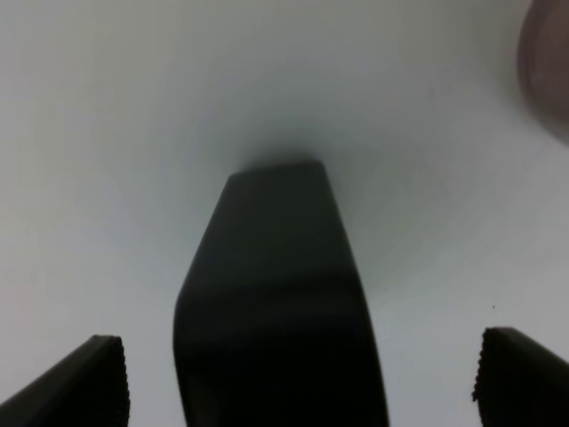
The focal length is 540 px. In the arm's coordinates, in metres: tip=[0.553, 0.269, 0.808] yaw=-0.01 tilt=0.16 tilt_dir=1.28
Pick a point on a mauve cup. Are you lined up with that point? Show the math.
Mauve cup: pixel (544, 40)
Where the gripper would land: (304, 347)
Error right in the picture ≈ 0.071 m
Error up in the picture ≈ 0.070 m
Picture right, in the arm's axes = (cos(yaw), sin(yaw)) = (cos(-0.01), sin(-0.01)) = (1.000, -0.010)
Picture up, in the arm's axes = (-sin(yaw), cos(yaw)) = (0.010, 1.000)
Move = error right * picture right + error up * picture up = 0.071 * (1.000, -0.010) + 0.070 * (0.010, 1.000) = (0.072, 0.069) m
Target = tip + move = (0.553, 0.269) + (0.072, 0.069) = (0.625, 0.338) m
Distance to move = sqrt(0.072^2 + 0.069^2) = 0.100 m
Lined up (within 0.02 m)? 0.100 >= 0.02, so no
